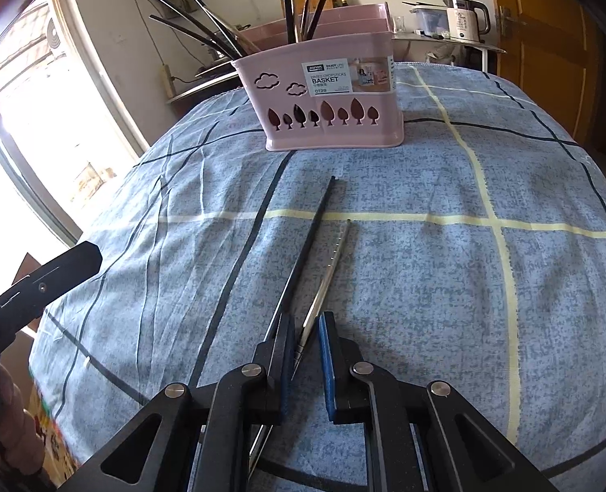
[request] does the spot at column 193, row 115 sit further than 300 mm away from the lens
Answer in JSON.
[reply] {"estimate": true}
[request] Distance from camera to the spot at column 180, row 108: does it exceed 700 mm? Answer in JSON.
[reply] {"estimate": true}
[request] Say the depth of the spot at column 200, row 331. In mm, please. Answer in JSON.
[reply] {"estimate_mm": 140}
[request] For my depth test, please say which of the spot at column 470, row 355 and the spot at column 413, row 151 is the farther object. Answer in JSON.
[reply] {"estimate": "spot at column 413, row 151"}
